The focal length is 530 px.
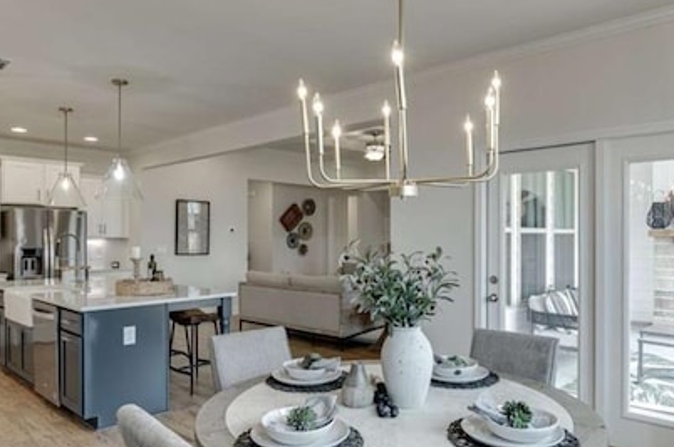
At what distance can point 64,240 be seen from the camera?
6.98m

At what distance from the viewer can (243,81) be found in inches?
176

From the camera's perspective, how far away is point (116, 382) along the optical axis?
380 cm

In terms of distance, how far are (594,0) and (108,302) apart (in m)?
3.72

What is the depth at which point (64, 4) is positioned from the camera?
3003 mm

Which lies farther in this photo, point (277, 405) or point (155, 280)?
point (155, 280)

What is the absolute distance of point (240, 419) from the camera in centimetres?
178

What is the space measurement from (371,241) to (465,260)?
22.0 ft

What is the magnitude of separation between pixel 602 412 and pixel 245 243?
667 cm

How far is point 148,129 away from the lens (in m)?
6.53

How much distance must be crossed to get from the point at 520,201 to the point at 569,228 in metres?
0.39

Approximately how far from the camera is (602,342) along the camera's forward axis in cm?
335

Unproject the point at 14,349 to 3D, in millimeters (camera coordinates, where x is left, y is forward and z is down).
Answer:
(2958, 4803, 1157)

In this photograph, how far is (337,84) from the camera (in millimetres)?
4555

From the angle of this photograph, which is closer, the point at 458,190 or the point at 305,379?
the point at 305,379

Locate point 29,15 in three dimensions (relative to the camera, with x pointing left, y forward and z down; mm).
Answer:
(1820, 3162, -1225)

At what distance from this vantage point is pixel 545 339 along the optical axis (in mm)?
2462

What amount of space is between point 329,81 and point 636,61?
2250 millimetres

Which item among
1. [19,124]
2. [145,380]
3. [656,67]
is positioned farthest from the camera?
[19,124]

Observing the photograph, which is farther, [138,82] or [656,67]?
[138,82]

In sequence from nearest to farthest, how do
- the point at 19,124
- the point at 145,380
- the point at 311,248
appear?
the point at 145,380 < the point at 19,124 < the point at 311,248

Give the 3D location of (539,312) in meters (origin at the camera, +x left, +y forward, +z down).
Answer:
(-1.42, 3.72, 0.63)

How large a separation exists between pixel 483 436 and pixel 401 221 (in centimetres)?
292
